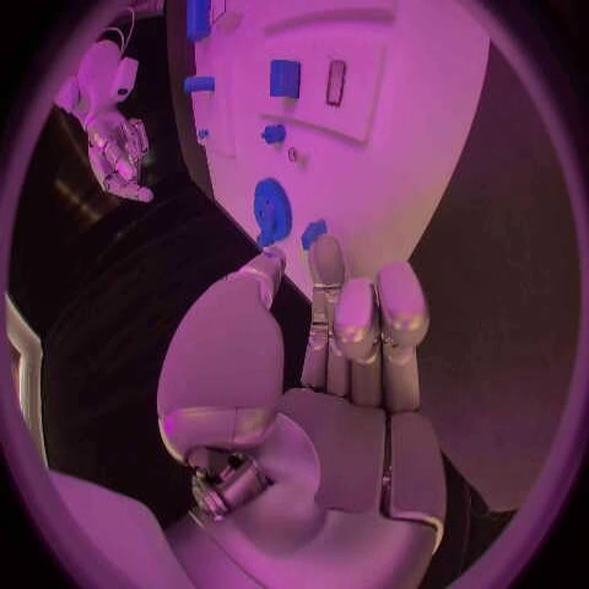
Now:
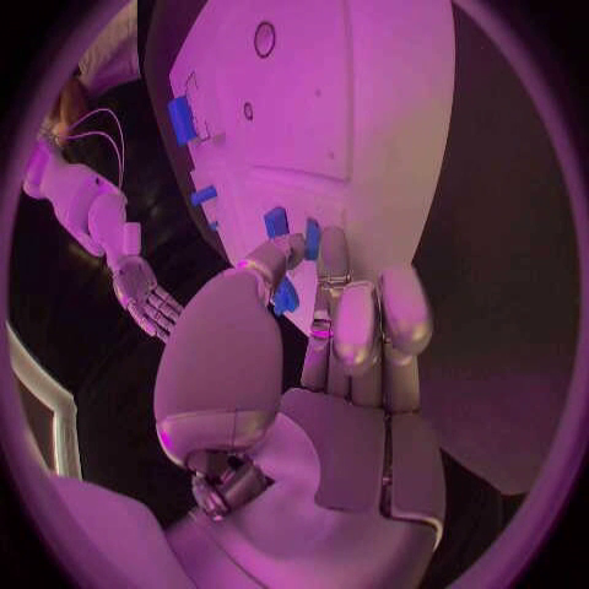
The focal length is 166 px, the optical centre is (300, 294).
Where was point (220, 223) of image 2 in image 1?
[210, 134]
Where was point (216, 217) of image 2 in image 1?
[207, 125]
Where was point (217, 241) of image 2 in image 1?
[204, 170]
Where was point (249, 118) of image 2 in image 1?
out of view
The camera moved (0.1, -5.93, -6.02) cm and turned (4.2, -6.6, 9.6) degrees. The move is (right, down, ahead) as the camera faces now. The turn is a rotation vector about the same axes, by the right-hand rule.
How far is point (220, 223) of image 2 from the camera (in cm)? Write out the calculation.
Same point in image 1: (210, 134)
Lens distortion: too large to triangulate
Depth by eye ≈ 30.0 cm
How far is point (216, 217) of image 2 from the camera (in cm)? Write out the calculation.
Same point in image 1: (207, 125)
Lens distortion: too large to triangulate
Depth by eye ≈ 29.7 cm
